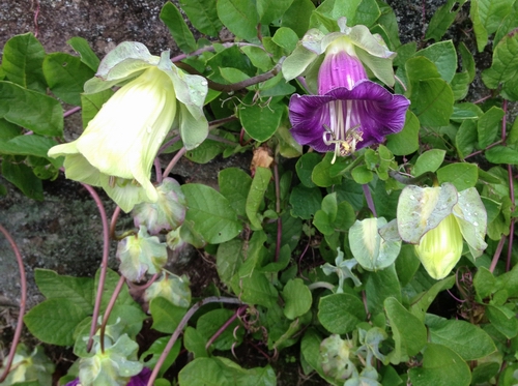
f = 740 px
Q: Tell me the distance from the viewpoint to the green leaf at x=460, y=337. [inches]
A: 14.3
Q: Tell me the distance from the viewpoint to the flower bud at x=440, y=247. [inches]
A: 12.2
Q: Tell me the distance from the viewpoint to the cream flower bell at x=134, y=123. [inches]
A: 11.6
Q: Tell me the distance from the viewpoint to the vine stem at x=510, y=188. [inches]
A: 15.3
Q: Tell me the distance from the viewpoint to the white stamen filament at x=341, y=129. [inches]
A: 12.8
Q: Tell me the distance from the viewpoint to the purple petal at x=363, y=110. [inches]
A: 12.7
